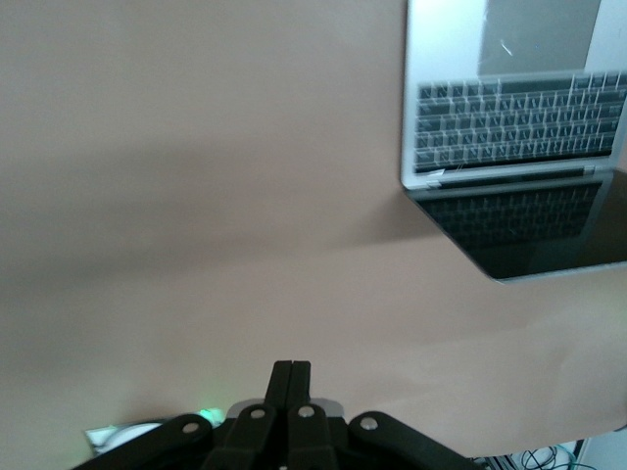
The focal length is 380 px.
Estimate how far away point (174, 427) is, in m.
0.109
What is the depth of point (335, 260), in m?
0.505
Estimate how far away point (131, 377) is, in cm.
53.2
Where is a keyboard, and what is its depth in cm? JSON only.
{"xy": [500, 121], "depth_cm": 45.6}
